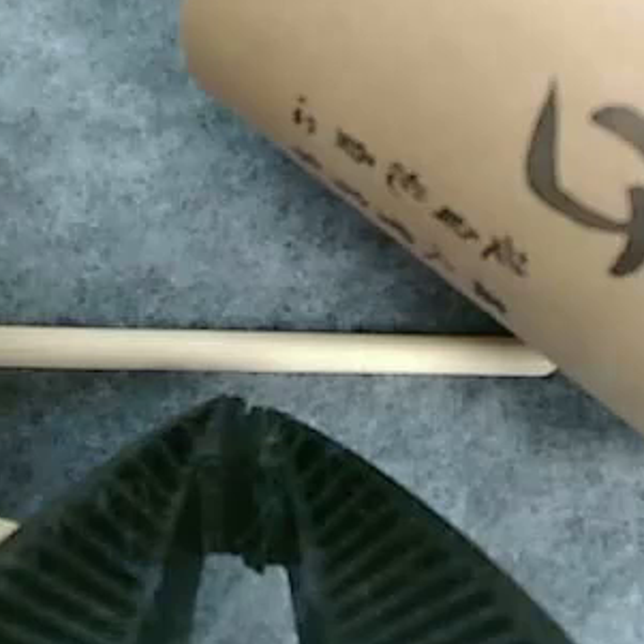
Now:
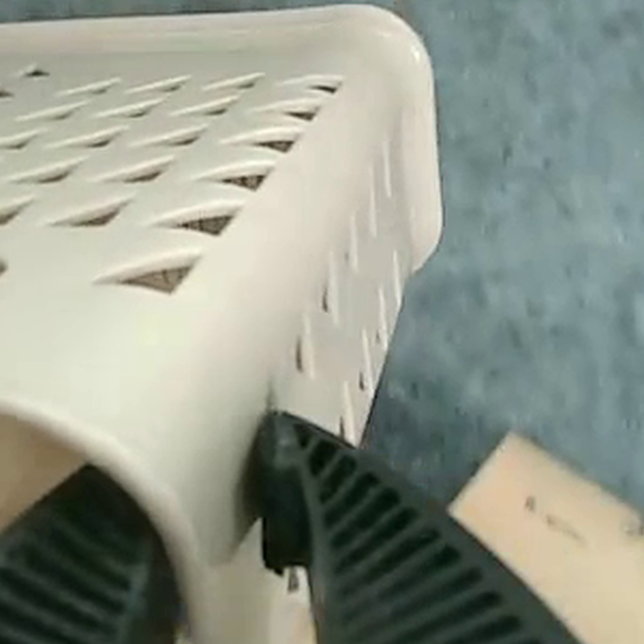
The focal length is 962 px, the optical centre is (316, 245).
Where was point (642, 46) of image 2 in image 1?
out of view
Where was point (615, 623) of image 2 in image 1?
out of view
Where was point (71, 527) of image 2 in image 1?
on the gripper
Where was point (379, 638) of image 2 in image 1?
on the gripper
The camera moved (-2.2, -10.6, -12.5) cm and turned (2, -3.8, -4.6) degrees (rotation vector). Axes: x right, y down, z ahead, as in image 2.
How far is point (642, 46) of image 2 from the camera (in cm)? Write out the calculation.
Match in image 1: out of view, so can't triangulate
Estimated depth ≈ 29.7 cm
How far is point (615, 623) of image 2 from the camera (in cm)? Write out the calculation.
Match in image 1: out of view, so can't triangulate
Estimated depth ≈ 20.6 cm
